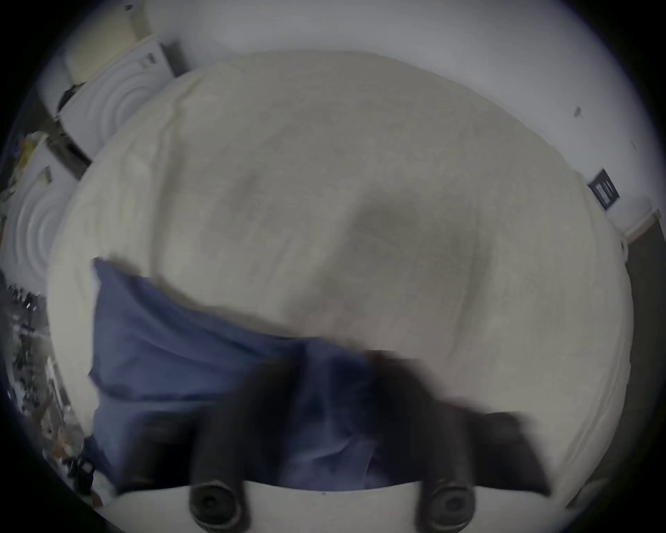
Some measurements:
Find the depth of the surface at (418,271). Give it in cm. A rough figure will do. 14
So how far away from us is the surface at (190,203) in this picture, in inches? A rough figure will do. 6
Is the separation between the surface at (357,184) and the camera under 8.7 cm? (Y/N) N.
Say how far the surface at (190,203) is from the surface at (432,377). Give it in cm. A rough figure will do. 26
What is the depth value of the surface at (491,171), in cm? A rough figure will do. 17
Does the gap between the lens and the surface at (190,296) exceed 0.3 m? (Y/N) N.
